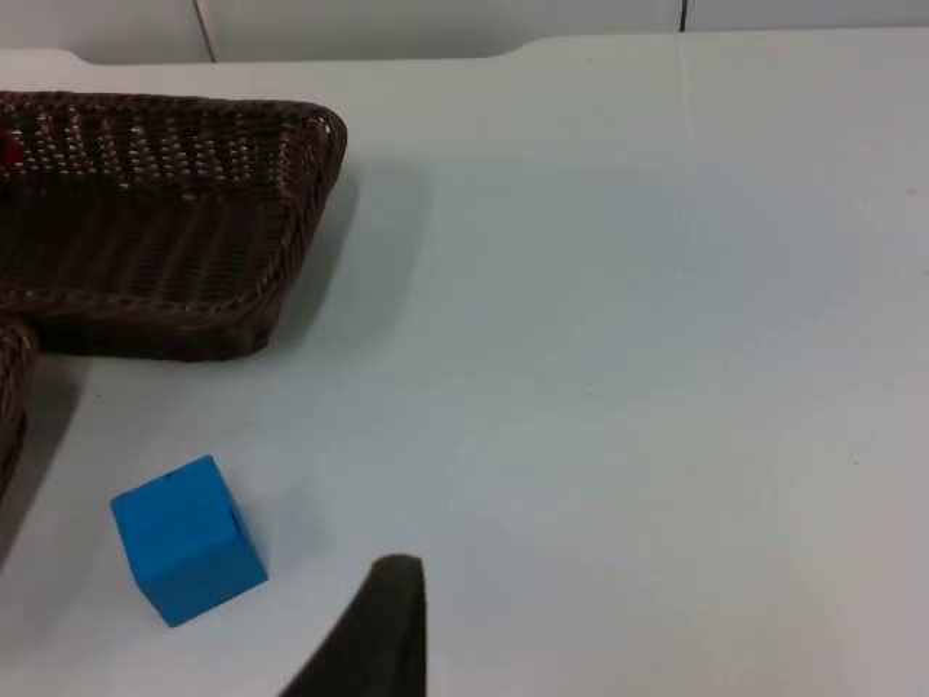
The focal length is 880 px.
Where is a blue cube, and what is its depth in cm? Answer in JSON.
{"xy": [186, 539], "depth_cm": 39.1}
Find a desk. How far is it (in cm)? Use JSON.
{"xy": [653, 291], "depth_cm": 53.2}
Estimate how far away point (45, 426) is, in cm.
50.2
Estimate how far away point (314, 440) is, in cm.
48.1
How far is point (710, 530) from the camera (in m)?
0.428
